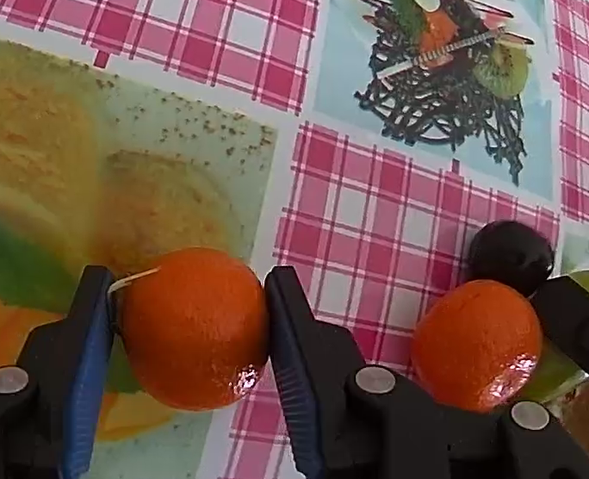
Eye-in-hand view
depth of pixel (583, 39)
22.9 centimetres
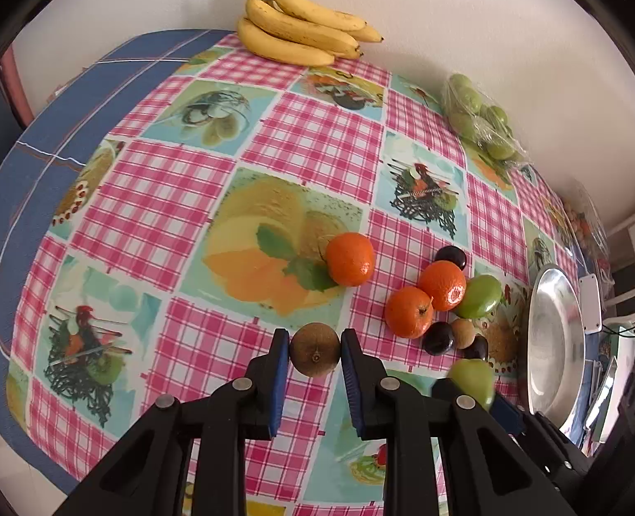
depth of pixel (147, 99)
21.2 centimetres
